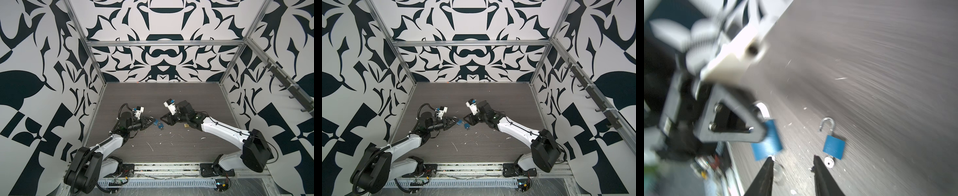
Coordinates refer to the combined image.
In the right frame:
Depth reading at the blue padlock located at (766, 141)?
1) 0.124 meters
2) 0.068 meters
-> 1) 0.124 meters
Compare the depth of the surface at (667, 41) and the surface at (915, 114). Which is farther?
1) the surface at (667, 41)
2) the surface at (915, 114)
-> 1) the surface at (667, 41)
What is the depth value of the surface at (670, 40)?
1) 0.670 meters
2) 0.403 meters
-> 2) 0.403 meters
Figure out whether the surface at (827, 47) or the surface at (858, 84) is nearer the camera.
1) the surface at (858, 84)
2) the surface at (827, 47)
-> 1) the surface at (858, 84)
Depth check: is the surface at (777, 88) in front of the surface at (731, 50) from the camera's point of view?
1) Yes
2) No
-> 2) No
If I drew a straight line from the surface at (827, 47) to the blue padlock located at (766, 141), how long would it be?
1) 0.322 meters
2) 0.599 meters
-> 1) 0.322 meters
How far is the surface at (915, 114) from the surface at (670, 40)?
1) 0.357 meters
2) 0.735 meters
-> 2) 0.735 meters
